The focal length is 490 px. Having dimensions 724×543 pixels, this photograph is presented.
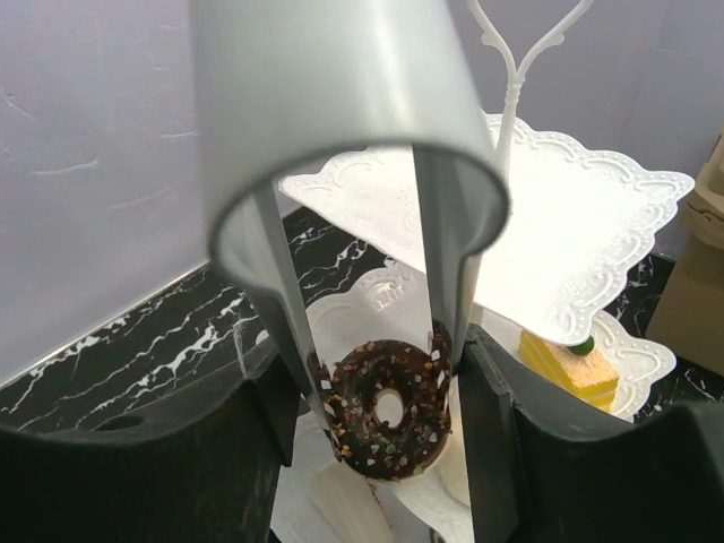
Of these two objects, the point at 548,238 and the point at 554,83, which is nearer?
the point at 548,238

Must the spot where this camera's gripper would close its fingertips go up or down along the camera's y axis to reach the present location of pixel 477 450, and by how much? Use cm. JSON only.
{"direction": "down", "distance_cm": 1.8}

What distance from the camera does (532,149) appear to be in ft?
0.882

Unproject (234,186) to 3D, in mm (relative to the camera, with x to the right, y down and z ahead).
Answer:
(-17, -12, 69)

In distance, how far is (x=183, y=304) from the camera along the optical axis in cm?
55.2

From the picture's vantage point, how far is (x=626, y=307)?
54.2cm

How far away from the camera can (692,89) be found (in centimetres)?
54.0

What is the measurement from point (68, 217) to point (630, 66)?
65.1cm

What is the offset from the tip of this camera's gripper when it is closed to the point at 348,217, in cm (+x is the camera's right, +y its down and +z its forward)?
(-1.1, -4.2, 6.4)

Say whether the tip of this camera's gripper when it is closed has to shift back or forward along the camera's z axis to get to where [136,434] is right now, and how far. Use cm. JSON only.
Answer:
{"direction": "back", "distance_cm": 8.2}

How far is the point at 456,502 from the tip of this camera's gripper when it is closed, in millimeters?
134

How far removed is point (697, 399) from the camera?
0.440 m

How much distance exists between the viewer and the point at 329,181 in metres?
0.237

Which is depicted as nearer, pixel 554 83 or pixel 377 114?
pixel 377 114

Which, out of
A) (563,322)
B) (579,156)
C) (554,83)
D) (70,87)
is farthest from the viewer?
(554,83)

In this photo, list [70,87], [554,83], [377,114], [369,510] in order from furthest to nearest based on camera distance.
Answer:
[554,83] > [70,87] > [369,510] > [377,114]

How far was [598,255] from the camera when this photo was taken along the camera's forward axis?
197mm

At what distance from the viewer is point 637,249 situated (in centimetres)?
19.3

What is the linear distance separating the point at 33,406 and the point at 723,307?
0.622 m

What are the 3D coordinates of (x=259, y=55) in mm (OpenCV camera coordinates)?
(-15, -32, 74)

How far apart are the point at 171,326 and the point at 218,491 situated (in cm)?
48.6

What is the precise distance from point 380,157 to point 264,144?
0.634ft

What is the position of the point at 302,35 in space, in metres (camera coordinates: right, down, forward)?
(-0.009, -0.035, 0.074)

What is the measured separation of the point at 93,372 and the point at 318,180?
36.4cm

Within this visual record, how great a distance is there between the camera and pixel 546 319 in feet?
0.544

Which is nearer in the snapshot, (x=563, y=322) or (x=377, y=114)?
(x=377, y=114)

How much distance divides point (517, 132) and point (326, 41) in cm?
23.0
